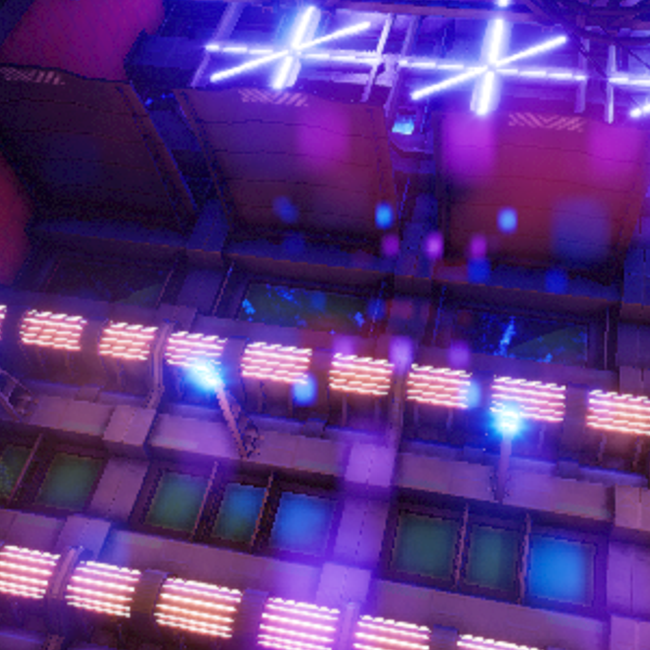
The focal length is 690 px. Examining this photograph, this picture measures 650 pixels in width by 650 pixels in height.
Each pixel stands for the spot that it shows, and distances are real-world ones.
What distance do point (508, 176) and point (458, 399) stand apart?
14.7 ft

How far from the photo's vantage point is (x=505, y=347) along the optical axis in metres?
15.0

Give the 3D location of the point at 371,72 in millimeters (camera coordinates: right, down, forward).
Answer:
(1341, -6783, 18252)

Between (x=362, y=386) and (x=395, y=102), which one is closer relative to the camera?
(x=362, y=386)

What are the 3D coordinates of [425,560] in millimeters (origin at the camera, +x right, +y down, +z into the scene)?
(1991, 4414, 13174)

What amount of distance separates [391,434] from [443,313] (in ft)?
10.4

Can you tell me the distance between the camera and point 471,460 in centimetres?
1339

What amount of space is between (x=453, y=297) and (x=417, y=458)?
4.01 m

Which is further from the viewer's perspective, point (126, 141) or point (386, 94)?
point (386, 94)

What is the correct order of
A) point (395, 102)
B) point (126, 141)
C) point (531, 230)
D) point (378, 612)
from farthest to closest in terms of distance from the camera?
point (395, 102)
point (126, 141)
point (531, 230)
point (378, 612)

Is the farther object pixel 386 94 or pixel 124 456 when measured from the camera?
pixel 386 94

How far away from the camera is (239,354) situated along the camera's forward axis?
47.7ft

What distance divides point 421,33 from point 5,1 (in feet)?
35.4

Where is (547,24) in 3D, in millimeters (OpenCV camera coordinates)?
(3800, -5104, 11119)

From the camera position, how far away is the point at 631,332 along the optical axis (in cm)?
1426

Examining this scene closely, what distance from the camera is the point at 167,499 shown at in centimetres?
1475

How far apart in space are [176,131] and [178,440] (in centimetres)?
877

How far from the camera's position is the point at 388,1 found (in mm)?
12047

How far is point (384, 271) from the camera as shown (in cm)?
1566

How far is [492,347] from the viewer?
49.3ft

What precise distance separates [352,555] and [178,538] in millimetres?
3387

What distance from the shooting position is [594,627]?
11.4 metres

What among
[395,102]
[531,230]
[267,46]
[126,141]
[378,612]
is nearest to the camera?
[378,612]
